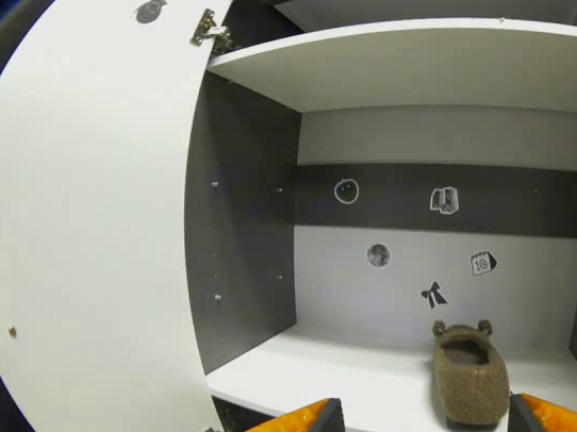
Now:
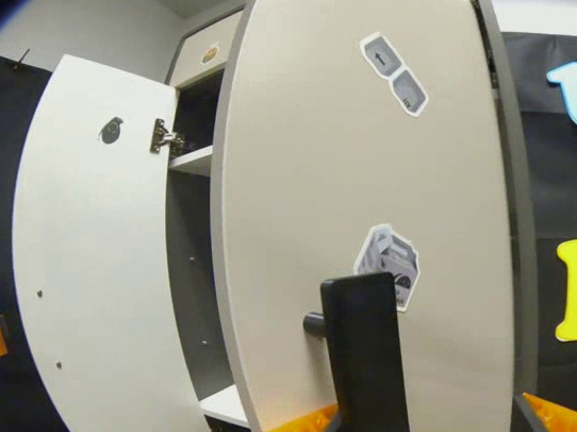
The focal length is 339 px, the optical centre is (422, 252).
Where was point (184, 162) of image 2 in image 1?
[227, 61]
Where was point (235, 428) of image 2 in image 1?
[247, 412]
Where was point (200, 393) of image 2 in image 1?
[207, 365]
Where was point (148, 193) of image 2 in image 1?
[177, 91]
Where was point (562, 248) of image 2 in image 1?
out of view
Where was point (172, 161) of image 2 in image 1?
[213, 59]
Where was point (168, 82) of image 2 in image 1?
out of view
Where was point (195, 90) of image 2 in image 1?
out of view
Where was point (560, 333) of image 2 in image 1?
out of view
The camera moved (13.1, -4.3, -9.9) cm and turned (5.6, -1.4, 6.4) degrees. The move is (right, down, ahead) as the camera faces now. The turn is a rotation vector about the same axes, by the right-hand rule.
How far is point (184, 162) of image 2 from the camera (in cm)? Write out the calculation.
Same point in image 1: (227, 61)
Lens distortion: too large to triangulate
Estimated depth ~ 43.2 cm
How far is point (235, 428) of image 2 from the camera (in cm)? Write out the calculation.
Same point in image 1: (247, 412)
Lens distortion: too large to triangulate
Estimated depth ~ 48.8 cm
